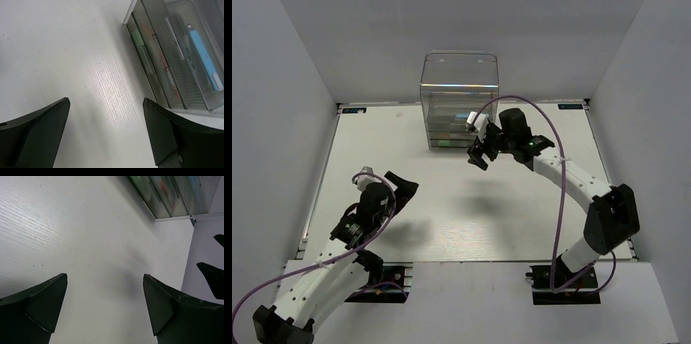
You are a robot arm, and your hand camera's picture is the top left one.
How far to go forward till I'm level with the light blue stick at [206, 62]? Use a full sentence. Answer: The along-axis distance from the fingertips to the light blue stick at [206, 62] works out to 0.113 m.
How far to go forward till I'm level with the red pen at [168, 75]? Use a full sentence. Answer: The along-axis distance from the fingertips to the red pen at [168, 75] works out to 0.093 m.
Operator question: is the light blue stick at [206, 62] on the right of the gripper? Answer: yes
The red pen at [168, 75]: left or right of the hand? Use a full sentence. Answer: With respect to the fingers, the red pen at [168, 75] is located on the right.
